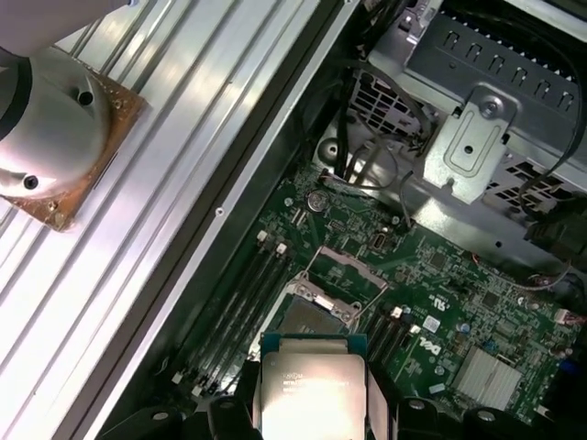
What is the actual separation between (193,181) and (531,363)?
14.12 inches

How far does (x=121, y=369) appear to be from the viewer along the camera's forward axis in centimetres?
18.2

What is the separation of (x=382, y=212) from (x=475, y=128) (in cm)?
10.9

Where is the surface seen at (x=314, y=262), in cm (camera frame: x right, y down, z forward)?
(1.9, 3.5, 33.5)

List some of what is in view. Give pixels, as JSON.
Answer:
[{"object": "cpu cover", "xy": [352, 265]}]

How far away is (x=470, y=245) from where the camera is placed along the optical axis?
0.348 meters

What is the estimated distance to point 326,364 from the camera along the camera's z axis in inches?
5.76

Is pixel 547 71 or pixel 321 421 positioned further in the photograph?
pixel 547 71

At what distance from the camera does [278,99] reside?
19.5 cm

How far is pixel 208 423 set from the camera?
0.330 feet

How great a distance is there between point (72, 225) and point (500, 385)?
1.404 ft

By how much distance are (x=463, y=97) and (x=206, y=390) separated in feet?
1.030

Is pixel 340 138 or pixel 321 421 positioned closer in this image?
pixel 321 421

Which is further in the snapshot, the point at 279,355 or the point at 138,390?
the point at 138,390

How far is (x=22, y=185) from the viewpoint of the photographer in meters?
0.331

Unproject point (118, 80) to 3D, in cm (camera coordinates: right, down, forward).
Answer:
(-18.3, -15.1, 37.6)

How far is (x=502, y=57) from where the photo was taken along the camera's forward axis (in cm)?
26.6

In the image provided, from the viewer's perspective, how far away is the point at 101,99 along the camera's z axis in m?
0.348
